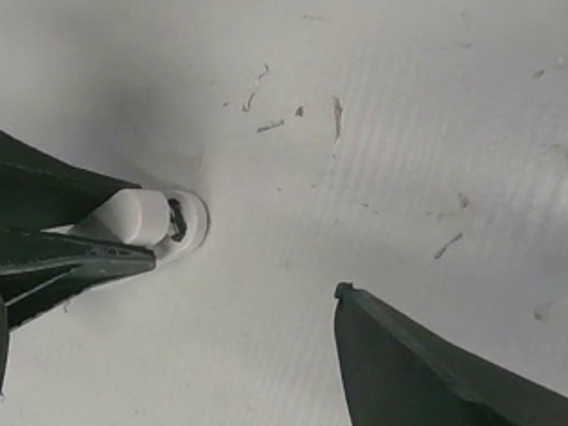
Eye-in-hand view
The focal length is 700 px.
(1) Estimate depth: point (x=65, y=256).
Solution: About 24.7 centimeters
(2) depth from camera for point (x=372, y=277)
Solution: About 26.5 centimeters
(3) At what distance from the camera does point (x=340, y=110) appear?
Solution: About 27.1 centimeters
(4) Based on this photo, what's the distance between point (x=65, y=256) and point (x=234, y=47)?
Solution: About 11.3 centimeters
